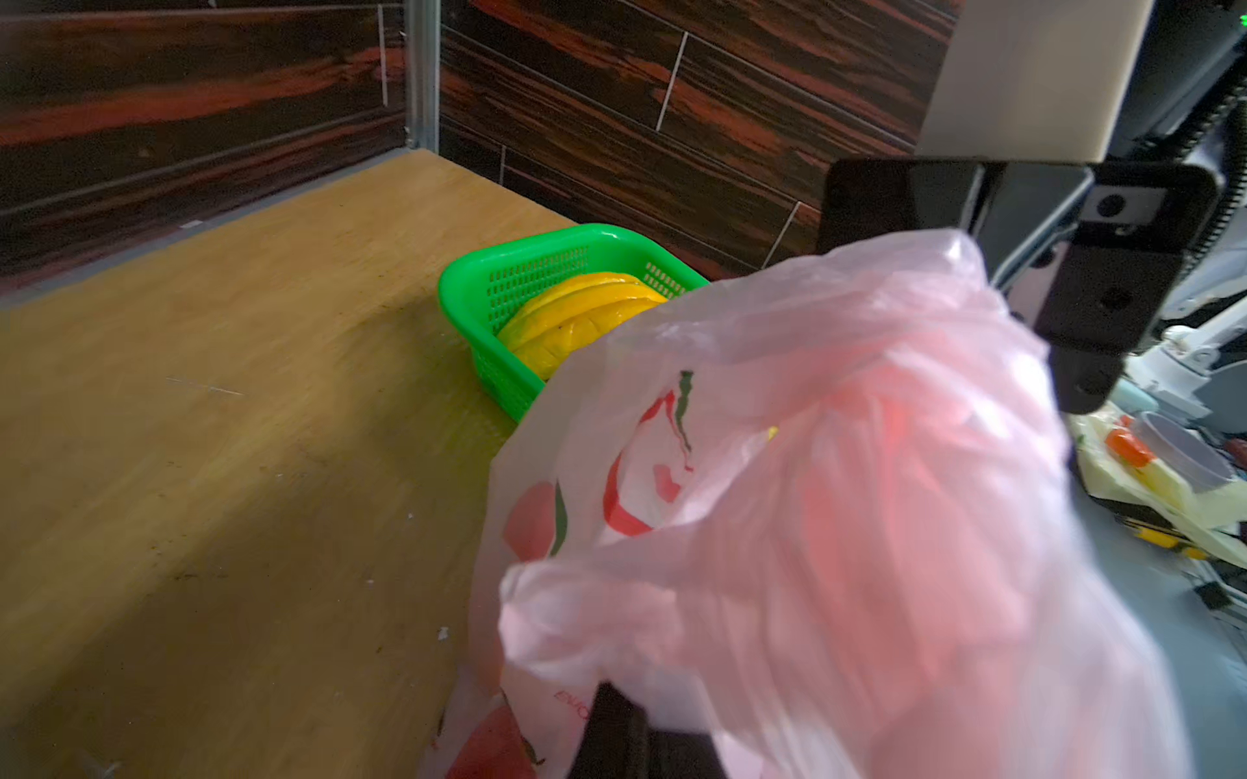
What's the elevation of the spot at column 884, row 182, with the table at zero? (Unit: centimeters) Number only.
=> 28.8
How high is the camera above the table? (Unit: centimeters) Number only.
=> 31.8
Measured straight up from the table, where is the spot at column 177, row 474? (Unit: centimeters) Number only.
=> 0.0
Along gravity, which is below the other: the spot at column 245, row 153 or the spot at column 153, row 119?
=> spot at column 245, row 153
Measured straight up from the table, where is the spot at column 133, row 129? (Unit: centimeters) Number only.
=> 7.5
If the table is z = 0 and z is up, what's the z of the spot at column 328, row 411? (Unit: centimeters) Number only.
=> 0.0
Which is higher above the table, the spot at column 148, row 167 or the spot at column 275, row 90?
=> spot at column 275, row 90
